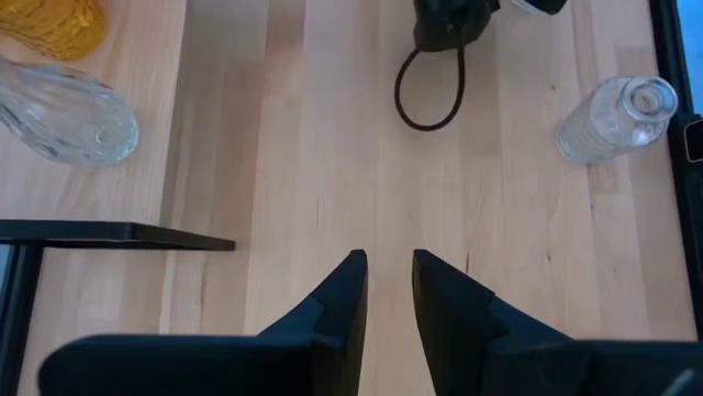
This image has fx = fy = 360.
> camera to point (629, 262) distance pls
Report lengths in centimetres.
It's roughly 37.8cm from the lens.
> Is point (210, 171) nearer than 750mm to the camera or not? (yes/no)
Yes
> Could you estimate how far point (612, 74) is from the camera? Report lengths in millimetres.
The camera is 417mm from point (612, 74).
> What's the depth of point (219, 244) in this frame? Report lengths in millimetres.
354mm.
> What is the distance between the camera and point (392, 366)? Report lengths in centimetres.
Roughly 36.8cm.
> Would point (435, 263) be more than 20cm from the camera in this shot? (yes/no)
No
